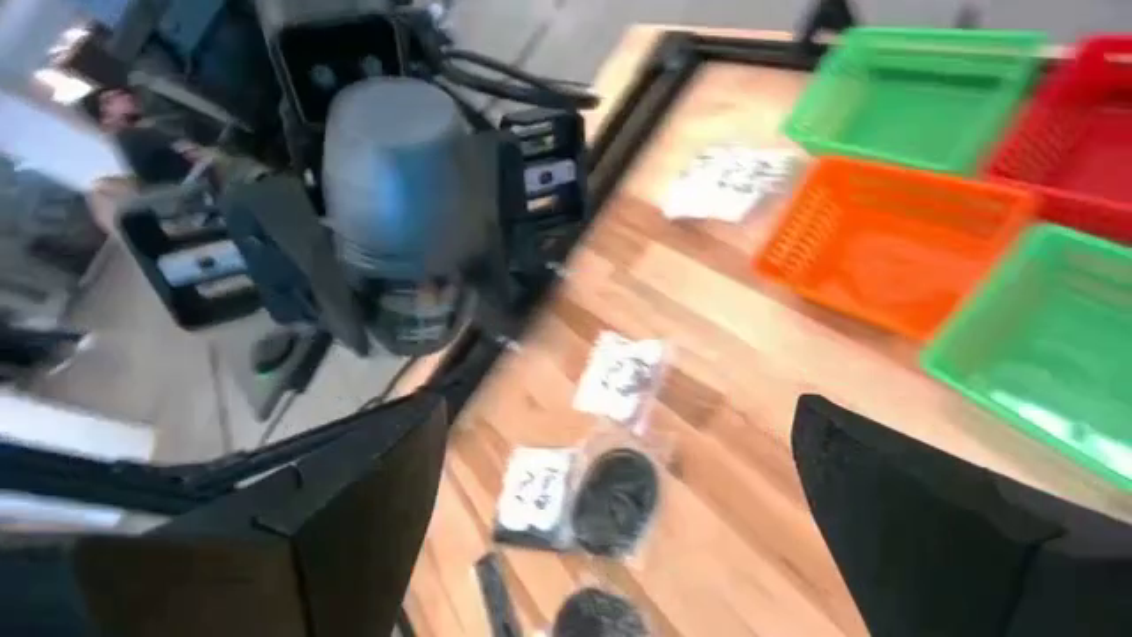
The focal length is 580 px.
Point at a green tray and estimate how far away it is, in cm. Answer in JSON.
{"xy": [917, 89], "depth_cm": 49.2}
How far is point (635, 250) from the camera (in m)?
0.638
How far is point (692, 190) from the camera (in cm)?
56.5
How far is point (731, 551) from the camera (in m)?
0.439
